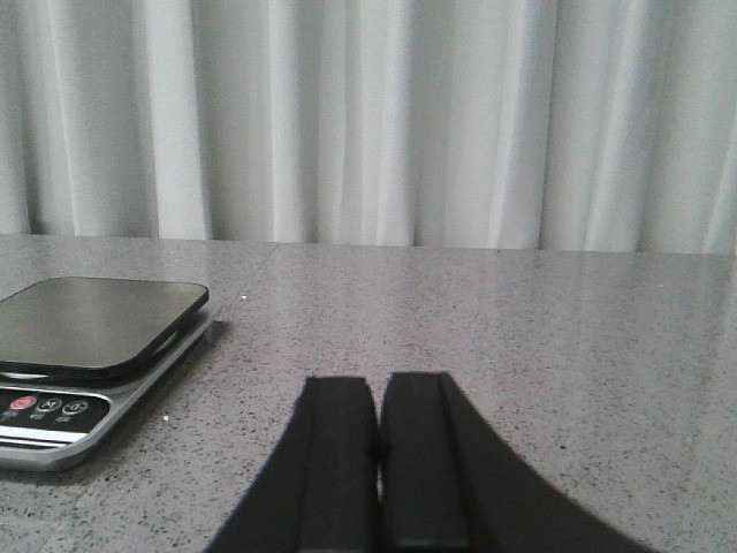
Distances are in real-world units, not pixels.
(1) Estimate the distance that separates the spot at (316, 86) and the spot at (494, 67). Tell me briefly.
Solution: approx 21.7 cm
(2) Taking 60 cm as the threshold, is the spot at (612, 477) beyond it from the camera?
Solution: No
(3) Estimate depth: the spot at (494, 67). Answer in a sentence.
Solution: The depth is 67.3 cm.
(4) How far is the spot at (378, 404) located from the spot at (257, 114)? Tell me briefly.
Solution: Just about 48.1 cm.
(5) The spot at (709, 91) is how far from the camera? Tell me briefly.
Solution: Close to 65.8 cm.
